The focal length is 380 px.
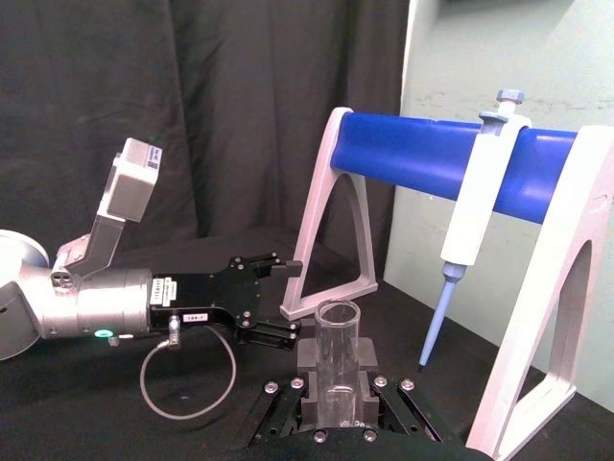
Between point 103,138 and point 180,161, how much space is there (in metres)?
0.14

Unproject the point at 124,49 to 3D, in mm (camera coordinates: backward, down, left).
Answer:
(-607, -295, 295)

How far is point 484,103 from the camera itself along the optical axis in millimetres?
735

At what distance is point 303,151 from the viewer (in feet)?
2.78

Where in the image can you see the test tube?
(338, 323)

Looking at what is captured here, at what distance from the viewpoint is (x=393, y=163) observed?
39.8 cm

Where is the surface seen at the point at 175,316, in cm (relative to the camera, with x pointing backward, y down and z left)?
(-33.2, 7.5, 11.5)

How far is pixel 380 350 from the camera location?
47.1cm

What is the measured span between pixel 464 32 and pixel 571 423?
0.69 m

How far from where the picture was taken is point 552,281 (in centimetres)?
26.3

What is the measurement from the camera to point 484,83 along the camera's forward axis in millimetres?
725

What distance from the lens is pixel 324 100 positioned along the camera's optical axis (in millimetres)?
816

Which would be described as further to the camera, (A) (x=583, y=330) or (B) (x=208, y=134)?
(B) (x=208, y=134)

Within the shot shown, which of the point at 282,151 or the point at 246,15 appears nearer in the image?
the point at 246,15

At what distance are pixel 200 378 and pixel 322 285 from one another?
10.48 inches

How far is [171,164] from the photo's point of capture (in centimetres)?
71.6

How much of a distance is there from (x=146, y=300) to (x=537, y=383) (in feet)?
1.39

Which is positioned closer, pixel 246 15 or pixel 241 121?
pixel 246 15
